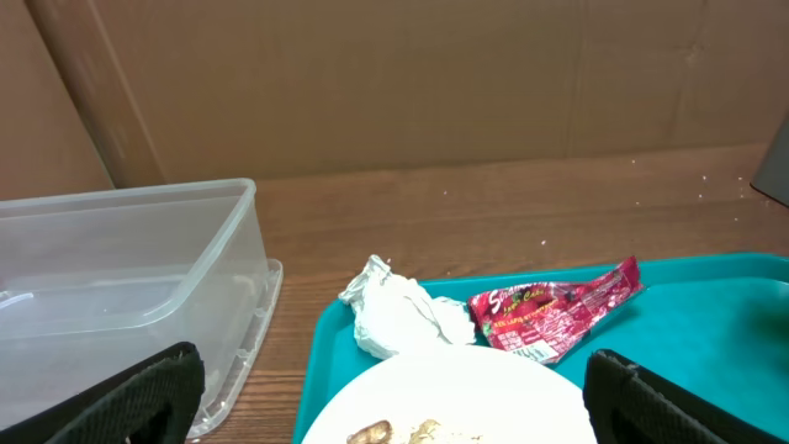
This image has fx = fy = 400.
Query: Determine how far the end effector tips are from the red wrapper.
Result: 23.6 cm
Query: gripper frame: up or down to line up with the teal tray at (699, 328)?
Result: down
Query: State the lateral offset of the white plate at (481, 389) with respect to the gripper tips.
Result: right: 5.5 cm
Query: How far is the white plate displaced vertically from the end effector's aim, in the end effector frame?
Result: down: 13.5 cm
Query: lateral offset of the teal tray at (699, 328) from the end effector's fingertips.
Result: right: 22.8 cm
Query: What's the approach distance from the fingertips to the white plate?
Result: 11.2 cm
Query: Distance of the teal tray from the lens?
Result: 29.7 cm
